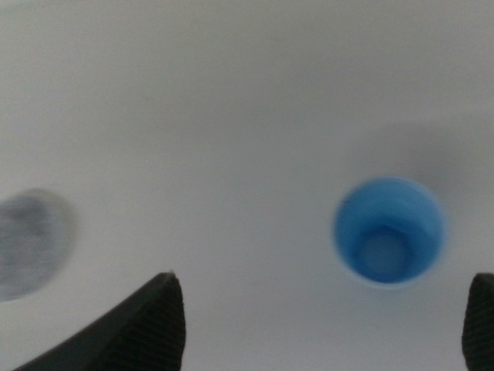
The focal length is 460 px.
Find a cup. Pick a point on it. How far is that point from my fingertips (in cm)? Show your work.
Where the fingertips would meet: pixel (320, 313), depth ~ 11.9 cm
Cup: pixel (390, 232), depth ~ 35.3 cm
Ahead = object depth - fingertip depth = 35.3 - 11.9 = 23.4 cm
Right of the fingertips ~ 6.8 cm
Down from the fingertips ~ 0.2 cm
Straight-line distance = sqrt(ahead**2 + right**2 + down**2) = sqrt(23.4**2 + 6.8**2 + 0.2**2) = 24.4 cm
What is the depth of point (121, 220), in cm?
38.9
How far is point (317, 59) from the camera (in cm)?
42.0
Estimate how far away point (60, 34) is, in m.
0.477
